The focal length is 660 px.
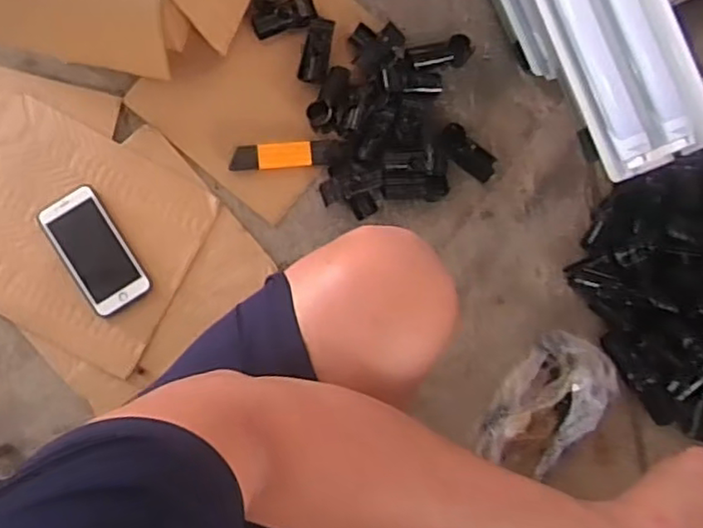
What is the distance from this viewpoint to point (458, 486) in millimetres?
404

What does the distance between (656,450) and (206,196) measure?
2.263 feet

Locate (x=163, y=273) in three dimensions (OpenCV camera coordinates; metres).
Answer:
(-0.239, 0.012, 0.817)

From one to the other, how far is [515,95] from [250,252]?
0.410m

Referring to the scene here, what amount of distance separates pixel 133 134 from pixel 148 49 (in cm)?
10.9

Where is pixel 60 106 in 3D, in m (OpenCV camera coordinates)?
(-0.375, -0.203, 0.820)

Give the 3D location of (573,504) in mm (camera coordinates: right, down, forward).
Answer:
(135, 148, 417)

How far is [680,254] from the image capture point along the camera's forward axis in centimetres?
88.5

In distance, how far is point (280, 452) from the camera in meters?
0.357

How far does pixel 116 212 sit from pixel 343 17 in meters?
0.387

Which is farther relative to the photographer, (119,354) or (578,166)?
(578,166)

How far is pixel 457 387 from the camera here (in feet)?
2.879

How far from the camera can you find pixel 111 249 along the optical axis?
80.5cm

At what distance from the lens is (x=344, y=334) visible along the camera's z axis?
41.3 centimetres

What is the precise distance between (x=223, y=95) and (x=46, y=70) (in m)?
0.236

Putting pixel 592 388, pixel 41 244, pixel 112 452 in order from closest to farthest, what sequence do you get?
pixel 112 452
pixel 41 244
pixel 592 388

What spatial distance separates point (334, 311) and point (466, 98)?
21.92 inches

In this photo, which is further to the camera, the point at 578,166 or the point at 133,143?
the point at 578,166

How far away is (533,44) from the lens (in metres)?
0.820

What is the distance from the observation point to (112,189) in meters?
0.809

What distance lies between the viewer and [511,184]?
0.901m

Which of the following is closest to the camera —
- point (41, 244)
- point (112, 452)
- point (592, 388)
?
point (112, 452)

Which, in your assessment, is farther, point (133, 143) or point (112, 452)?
point (133, 143)
